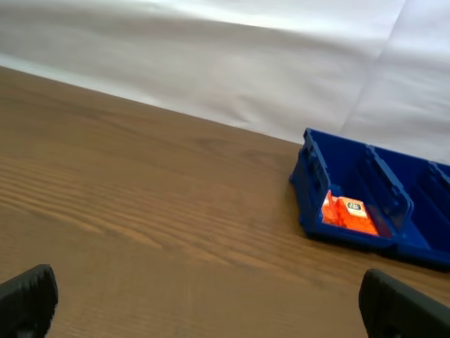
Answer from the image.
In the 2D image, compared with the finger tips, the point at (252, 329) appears lower.
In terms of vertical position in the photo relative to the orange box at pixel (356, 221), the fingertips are further down.
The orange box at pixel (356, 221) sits 14.9 inches from the camera.
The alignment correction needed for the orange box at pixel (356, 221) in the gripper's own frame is 6.7 inches right and 5.9 inches down.
